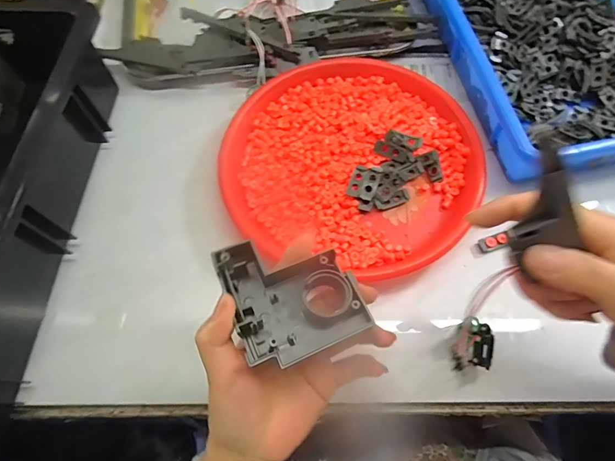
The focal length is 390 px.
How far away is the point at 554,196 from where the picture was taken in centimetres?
17.0

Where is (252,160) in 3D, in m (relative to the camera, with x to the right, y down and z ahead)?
(-0.055, -0.072, 0.411)

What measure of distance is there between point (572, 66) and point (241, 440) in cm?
50.6

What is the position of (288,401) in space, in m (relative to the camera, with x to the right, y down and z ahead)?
(-0.011, 0.115, 0.261)

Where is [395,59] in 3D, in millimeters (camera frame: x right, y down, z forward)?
(112, -214, 482)

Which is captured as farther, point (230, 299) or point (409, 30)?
point (409, 30)

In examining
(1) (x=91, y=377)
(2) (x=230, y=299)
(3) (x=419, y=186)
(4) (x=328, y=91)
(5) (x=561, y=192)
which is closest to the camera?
(5) (x=561, y=192)

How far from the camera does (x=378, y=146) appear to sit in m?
0.41

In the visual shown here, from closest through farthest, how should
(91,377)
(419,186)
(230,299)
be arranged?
(230,299)
(91,377)
(419,186)

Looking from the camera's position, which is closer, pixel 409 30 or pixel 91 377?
pixel 91 377

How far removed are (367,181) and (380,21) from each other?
0.23m

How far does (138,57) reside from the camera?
46.9 centimetres

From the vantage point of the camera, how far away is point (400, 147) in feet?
1.32

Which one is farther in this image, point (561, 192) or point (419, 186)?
point (419, 186)

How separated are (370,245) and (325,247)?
0.143 ft

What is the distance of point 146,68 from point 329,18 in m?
0.23

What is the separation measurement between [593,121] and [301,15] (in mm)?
365

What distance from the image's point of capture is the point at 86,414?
341 millimetres

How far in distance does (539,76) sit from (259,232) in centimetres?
35.8

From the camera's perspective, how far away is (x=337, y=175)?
40.0 centimetres

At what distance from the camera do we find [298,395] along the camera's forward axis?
10.37 inches

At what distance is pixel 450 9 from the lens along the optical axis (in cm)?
43.6

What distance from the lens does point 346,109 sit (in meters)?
0.43
